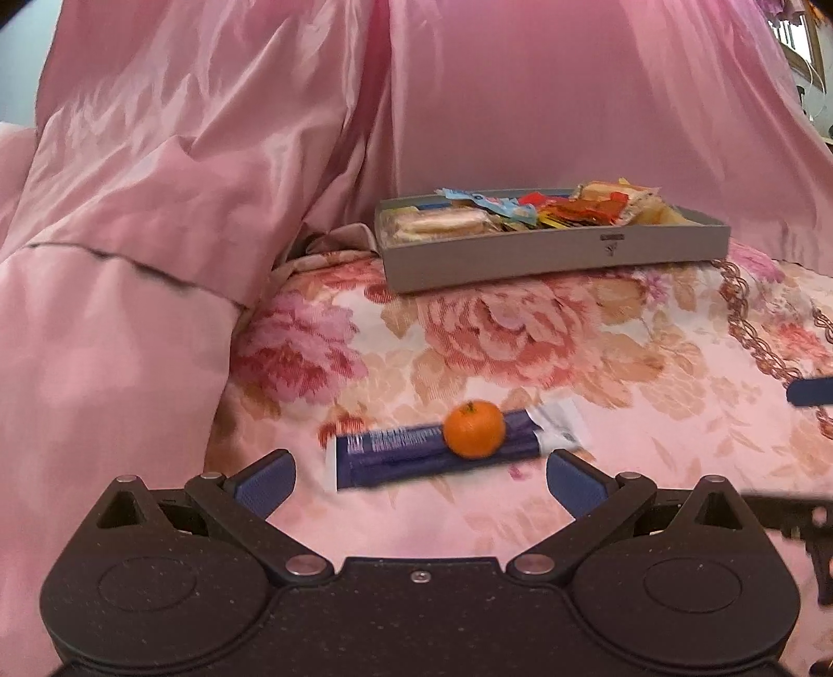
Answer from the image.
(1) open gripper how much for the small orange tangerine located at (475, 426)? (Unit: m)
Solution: around 0.037 meters
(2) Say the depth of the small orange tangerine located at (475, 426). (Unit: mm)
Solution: around 217 millimeters
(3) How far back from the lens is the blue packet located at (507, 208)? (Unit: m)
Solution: around 0.322 meters
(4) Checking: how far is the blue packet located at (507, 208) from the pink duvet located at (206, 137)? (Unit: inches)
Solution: around 12.7 inches
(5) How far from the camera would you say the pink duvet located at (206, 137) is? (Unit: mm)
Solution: around 320 millimeters
